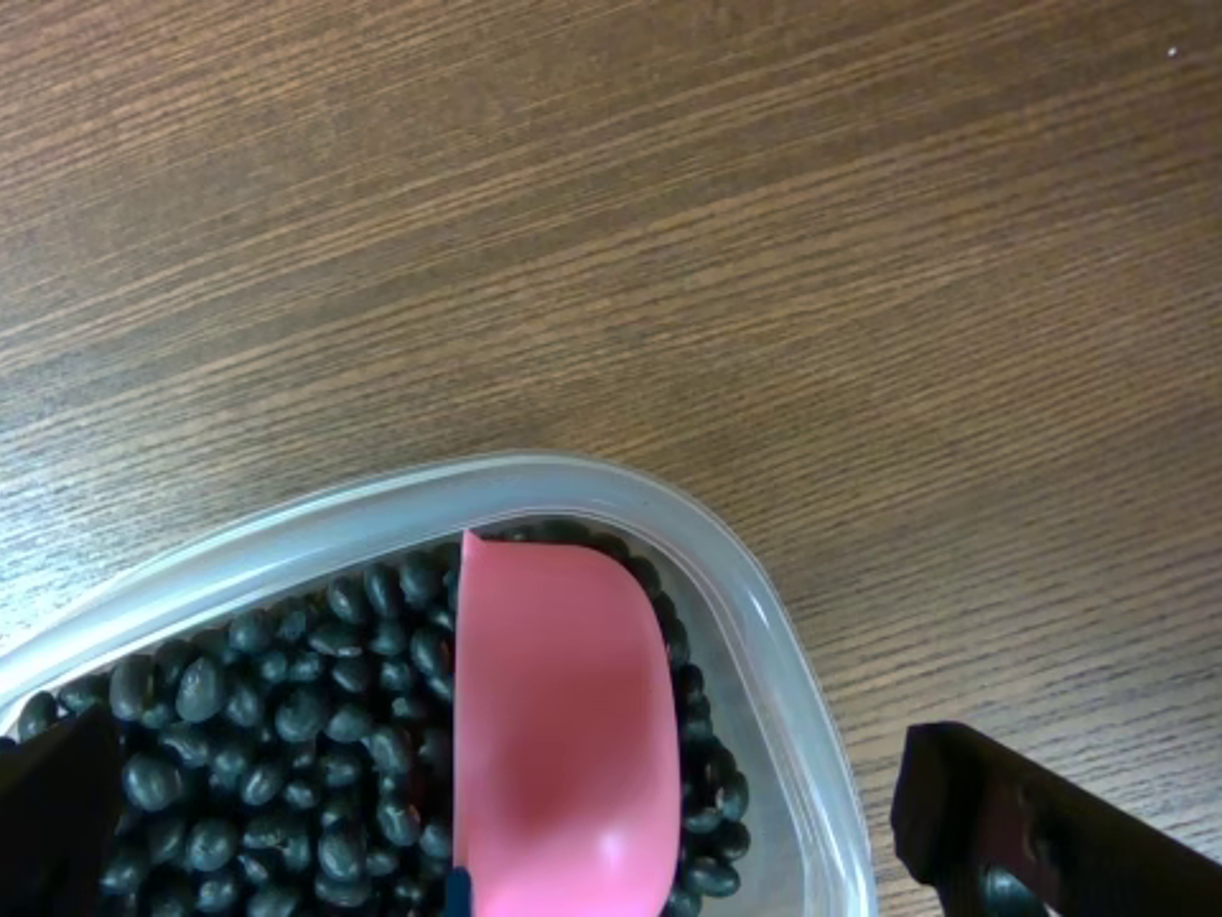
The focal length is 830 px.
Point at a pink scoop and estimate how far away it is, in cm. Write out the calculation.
Position in the image: (566, 714)
Edge pixels: (456, 724), (673, 724)
Apparent size = 673 − 456 = 217 px
Physical size ≈ 3.5 cm
Depth = focal length × physical size ÷ apparent size = 830 × 3.5 ÷ 217 = 13.4 cm
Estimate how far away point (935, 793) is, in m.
0.091
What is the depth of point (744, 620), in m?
0.130
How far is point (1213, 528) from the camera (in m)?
0.196
